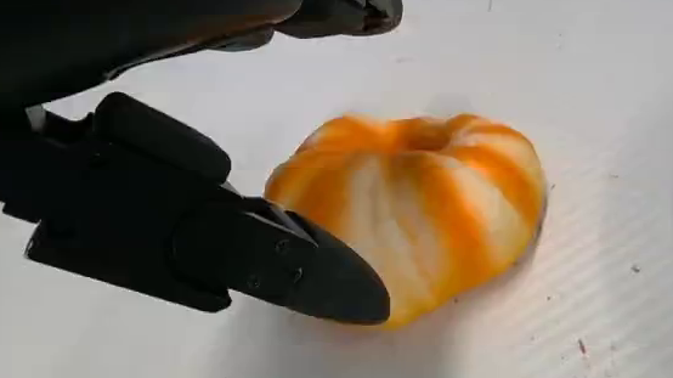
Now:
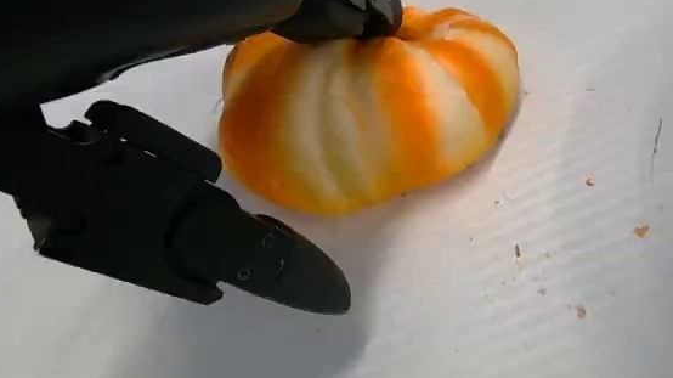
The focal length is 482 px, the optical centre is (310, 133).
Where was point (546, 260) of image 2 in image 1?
[612, 353]
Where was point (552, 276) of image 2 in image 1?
[623, 369]
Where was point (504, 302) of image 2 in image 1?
out of view
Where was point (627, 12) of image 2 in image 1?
[628, 102]
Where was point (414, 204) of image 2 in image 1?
[468, 308]
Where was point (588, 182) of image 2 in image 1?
[634, 269]
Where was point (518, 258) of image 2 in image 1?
[584, 354]
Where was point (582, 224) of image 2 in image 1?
[639, 311]
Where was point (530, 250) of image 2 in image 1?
[594, 345]
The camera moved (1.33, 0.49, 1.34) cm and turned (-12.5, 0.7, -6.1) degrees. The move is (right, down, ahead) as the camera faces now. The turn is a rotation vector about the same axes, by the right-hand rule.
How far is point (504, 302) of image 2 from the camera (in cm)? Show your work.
Match in image 1: out of view, so can't triangulate
Estimated depth ≈ 14.2 cm
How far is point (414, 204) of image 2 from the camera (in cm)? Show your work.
Match in image 1: (468, 308)
Lens distortion: small
Corrected for the turn = (468, 308) rotated by (12.5, -0.7, 6.1) degrees = (440, 210)
Disparity in x = 440 - 414 = 26 px
Pixels from centre = 440 - 310 = 130 px
Depth = (focal length · move right - pixels from centre · move ahead) / disparity = (482 · 1.33 - 130 · 1.34) / 26 = (641.06 - 174.2) / 26 = 466.86 / 26 = 18.0 cm
